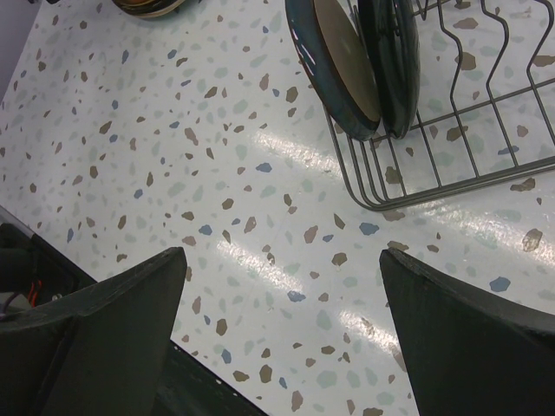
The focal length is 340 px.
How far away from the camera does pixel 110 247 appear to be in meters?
0.462

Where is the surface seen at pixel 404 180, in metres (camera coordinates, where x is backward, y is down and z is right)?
(-0.329, -0.032, 0.116)

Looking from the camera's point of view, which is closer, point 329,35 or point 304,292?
point 329,35

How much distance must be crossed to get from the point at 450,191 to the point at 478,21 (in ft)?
0.548

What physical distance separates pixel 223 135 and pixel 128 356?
34.7 cm

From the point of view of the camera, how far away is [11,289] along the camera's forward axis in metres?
0.461

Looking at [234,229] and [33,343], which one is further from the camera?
[234,229]

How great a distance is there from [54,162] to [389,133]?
505mm

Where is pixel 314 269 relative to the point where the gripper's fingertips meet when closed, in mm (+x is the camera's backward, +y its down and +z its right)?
(-203, 40, 32)

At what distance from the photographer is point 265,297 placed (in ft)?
1.210

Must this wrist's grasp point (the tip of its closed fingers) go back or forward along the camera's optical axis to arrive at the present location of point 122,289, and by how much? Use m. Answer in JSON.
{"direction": "back", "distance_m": 0.055}

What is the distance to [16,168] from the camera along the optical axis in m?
0.565

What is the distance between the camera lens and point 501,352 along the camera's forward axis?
0.066 m

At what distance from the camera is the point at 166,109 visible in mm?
454

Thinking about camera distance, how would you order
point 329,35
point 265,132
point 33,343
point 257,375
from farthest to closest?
1. point 265,132
2. point 257,375
3. point 329,35
4. point 33,343

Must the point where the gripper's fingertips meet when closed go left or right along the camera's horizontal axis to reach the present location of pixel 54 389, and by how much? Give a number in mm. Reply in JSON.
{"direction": "left", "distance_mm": 44}

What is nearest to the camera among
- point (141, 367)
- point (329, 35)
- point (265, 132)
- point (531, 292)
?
point (141, 367)

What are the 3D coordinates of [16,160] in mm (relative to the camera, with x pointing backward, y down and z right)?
(-568, -89, -452)

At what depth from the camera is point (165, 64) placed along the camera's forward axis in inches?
18.29

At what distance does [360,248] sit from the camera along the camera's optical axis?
0.338m

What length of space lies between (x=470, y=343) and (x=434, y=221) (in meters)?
0.258

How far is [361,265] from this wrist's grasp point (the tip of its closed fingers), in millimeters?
204

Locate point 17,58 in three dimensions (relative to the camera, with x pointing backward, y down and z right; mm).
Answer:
(-610, -280, -482)

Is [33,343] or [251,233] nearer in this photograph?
[33,343]

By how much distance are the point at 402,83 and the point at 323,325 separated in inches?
9.16

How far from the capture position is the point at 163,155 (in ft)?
1.463

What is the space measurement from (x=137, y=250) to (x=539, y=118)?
1.508 feet
